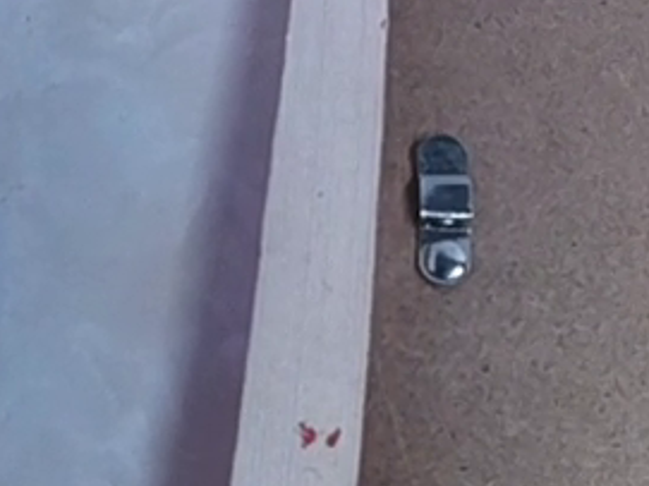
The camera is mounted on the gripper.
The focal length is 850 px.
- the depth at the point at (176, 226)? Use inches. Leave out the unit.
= 5.4
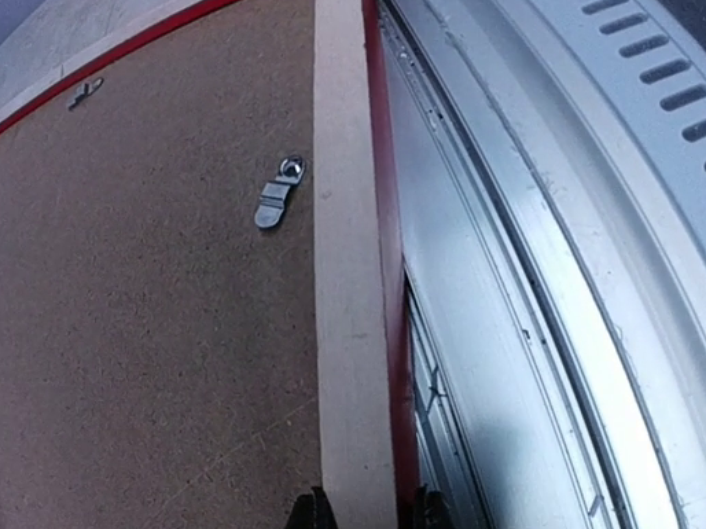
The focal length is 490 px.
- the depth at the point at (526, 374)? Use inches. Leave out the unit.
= 4.1
